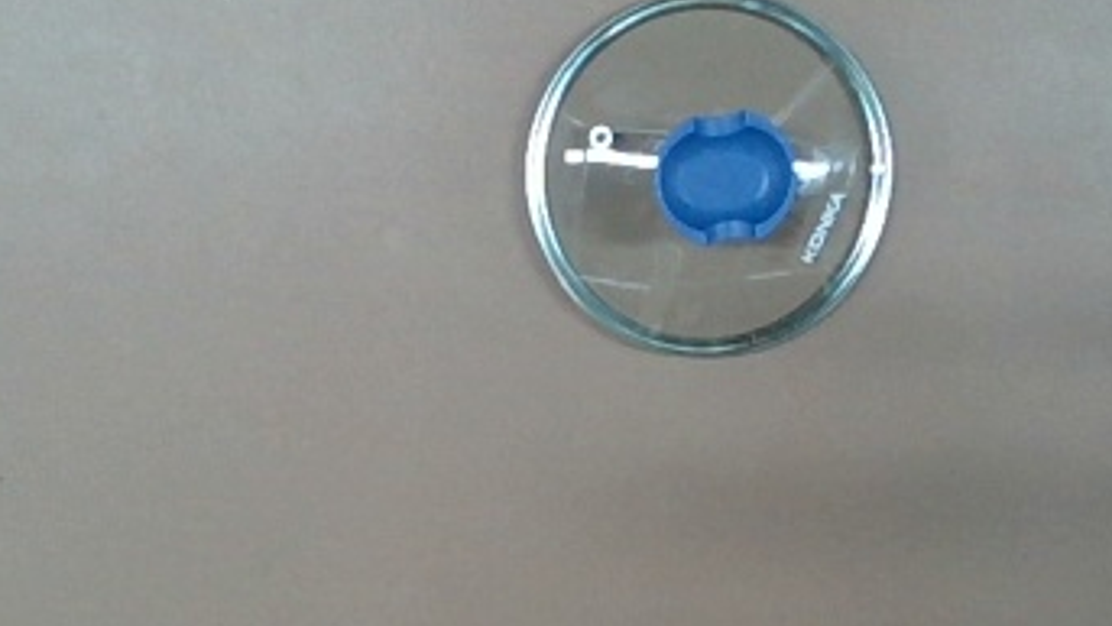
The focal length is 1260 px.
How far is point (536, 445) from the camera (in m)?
0.62
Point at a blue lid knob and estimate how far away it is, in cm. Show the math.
Pixel: (724, 176)
Endpoints: (656, 176), (795, 176)
Span in the image = 795 - 656 = 139 px
Physical span ≈ 6.1 cm
Distance = focal length * physical span / span in the image = 1260 * 6.1 / 139 = 55.3 cm
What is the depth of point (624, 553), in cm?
63.0
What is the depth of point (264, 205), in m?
0.60
